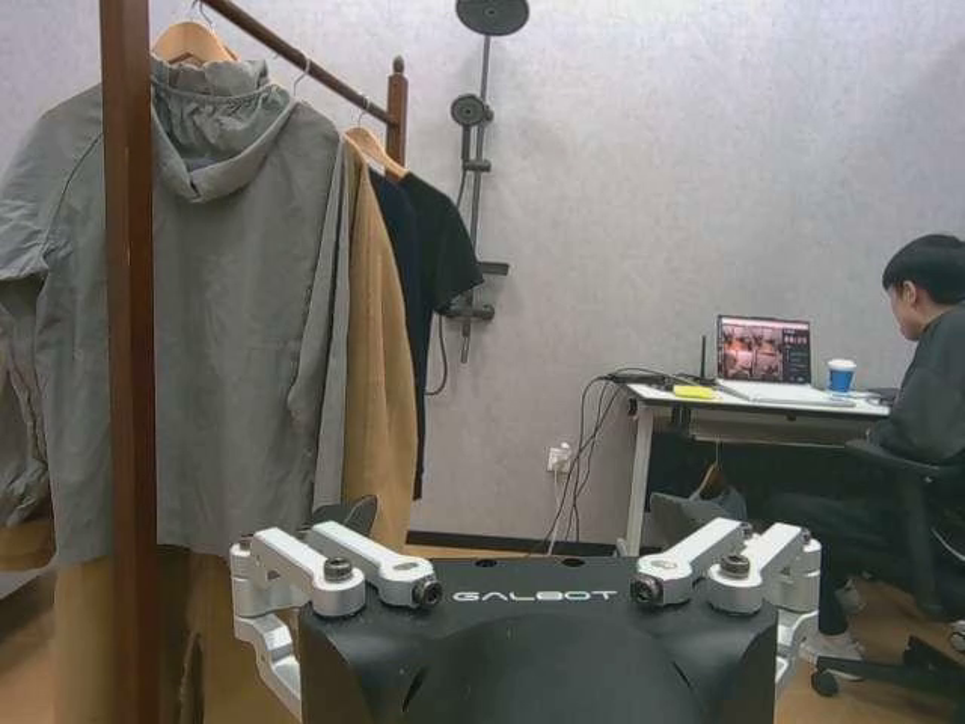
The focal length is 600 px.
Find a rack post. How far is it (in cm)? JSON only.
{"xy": [125, 61], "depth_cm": 69.7}
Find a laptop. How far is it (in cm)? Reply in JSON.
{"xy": [762, 353], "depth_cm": 210.0}
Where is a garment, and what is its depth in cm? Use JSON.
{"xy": [249, 294], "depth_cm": 78.5}
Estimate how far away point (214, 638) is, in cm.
90.9
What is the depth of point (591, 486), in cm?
233.4
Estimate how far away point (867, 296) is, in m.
2.277
